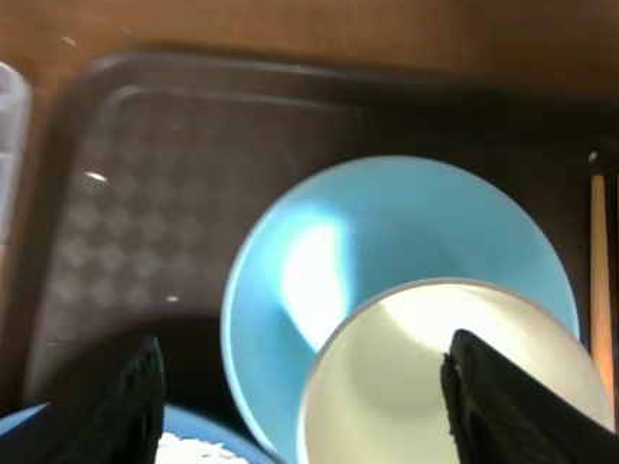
**Question:** gripper to the black tray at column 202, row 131: go left or go right?
**Answer:** It's left for the black tray.

**Question:** vertical distance from gripper axis to the black tray (end-effector frame)?
**Answer:** The black tray is 0.8 centimetres up.

**Question:** How far ahead of your fingertips is the light-blue bowl at column 394, row 219, counting only the way the gripper faces?
**Answer:** 10.7 centimetres along the approach axis.

**Question:** For alignment with the light-blue bowl at column 394, row 219, what lateral step should the arm take?
**Answer:** For the light-blue bowl at column 394, row 219: 4.1 centimetres to the right.

**Question:** How far must you still advance to be level with the black tray?
**Answer:** Roughly 15.0 centimetres.

